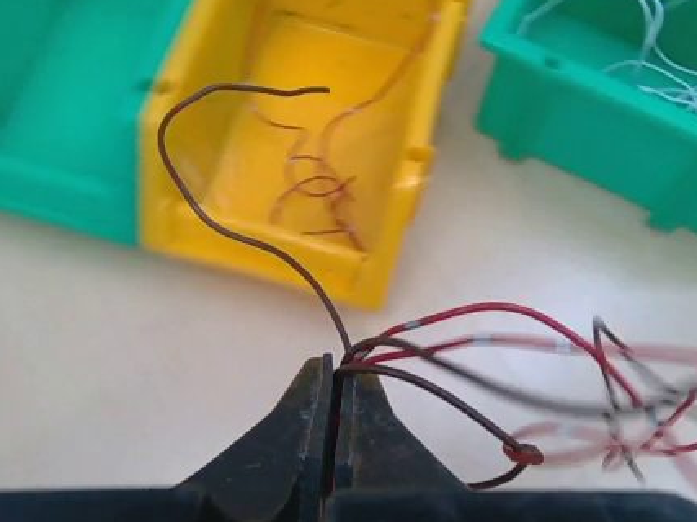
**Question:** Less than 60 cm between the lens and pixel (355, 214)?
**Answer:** yep

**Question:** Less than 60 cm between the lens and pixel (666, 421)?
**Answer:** yep

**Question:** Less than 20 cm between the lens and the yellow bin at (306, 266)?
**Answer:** nope

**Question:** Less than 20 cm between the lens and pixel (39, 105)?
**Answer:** nope

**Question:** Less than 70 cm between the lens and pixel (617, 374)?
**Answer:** yep

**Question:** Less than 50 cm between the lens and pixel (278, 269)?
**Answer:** yep

